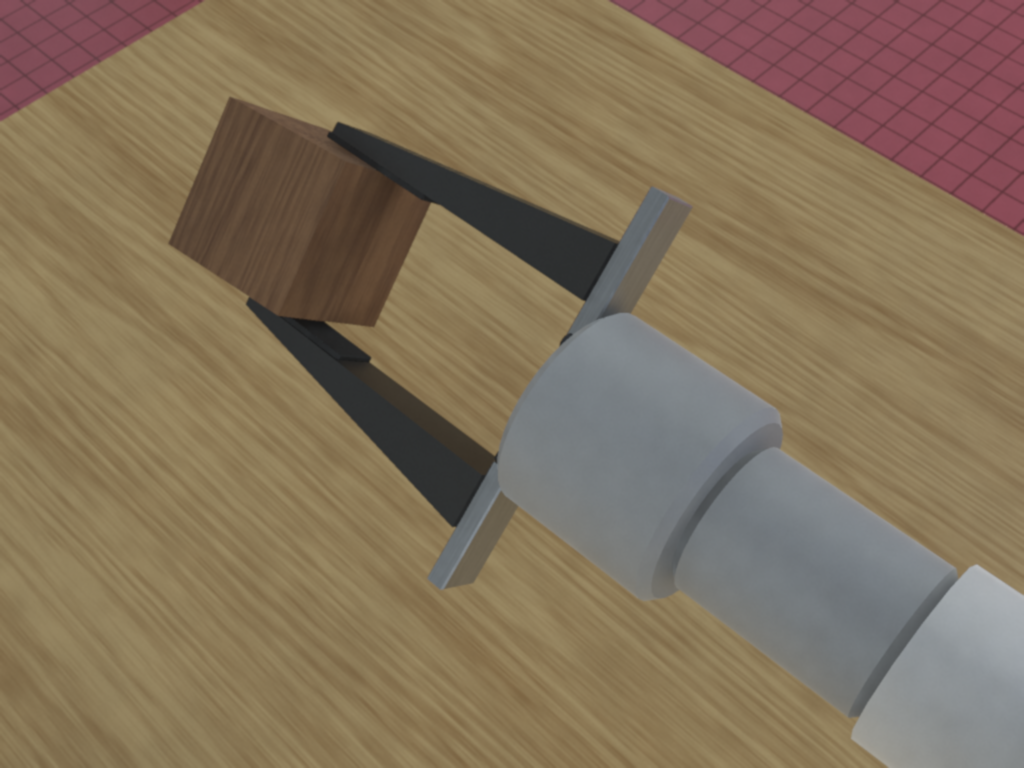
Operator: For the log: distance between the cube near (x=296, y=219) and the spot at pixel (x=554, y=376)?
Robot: Approximately 93 millimeters.
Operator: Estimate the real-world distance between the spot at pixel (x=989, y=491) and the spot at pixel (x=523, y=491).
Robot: It's about 188 millimeters.
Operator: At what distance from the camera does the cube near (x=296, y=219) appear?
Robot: That's 360 millimeters.
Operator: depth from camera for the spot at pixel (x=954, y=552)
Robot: 419 millimeters from the camera.
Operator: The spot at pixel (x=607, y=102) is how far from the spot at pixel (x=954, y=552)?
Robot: Roughly 240 millimeters.
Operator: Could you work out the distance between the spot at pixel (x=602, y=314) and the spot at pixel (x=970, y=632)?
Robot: It's about 116 millimeters.
